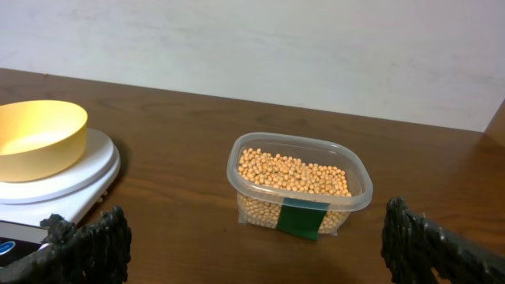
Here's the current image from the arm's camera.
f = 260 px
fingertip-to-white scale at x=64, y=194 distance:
266 mm
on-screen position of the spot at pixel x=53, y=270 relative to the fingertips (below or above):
below
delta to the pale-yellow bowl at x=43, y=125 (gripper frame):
left 265 mm, down 45 mm and forward 228 mm
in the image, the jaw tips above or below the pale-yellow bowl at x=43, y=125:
below
